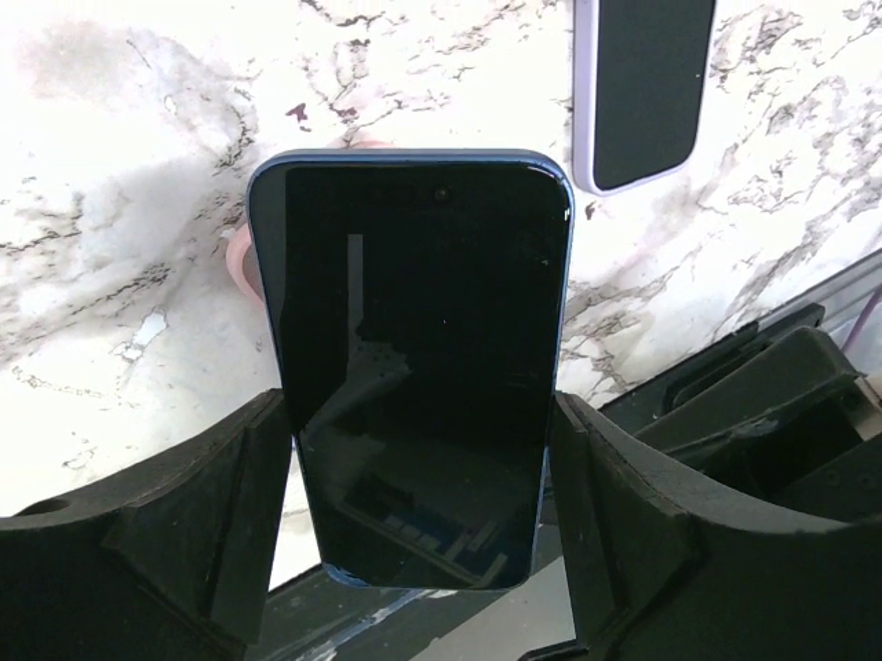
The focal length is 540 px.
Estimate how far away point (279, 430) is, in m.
0.13
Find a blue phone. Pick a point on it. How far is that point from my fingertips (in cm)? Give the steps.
Where the fingertips would meet: at (421, 405), depth ~ 14.9 cm
Blue phone: at (414, 372), depth ~ 13.6 cm
Forward = object depth - fingertip depth = 13.6 - 14.9 = -1.3 cm
Right of the fingertips ~ -0.1 cm
Down from the fingertips ~ -1.0 cm
Distance = sqrt(forward**2 + right**2 + down**2) = sqrt((-1.3)**2 + (-0.1)**2 + (-1.0)**2) = 1.6 cm
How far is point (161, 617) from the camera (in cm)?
7.7
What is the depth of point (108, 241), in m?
0.16
